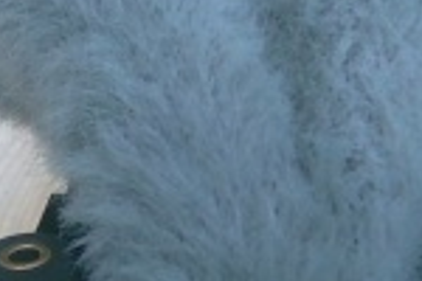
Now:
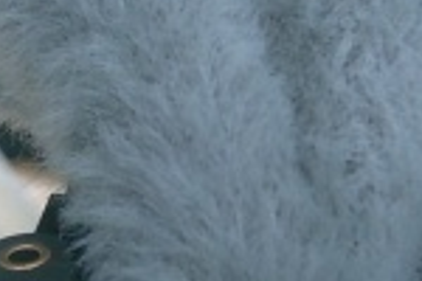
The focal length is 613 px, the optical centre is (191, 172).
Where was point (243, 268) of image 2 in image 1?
moved
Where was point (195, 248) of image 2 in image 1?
moved
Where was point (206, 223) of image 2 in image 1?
moved
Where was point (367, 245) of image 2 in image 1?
moved
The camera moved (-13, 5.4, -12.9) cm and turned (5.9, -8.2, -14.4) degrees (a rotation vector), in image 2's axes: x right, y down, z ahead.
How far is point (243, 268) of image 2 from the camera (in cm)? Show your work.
In image 1: it moved, so can't triangulate
Depth ≈ 7.1 cm
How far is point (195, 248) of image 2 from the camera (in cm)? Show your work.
In image 1: it moved, so can't triangulate
Depth ≈ 7.2 cm
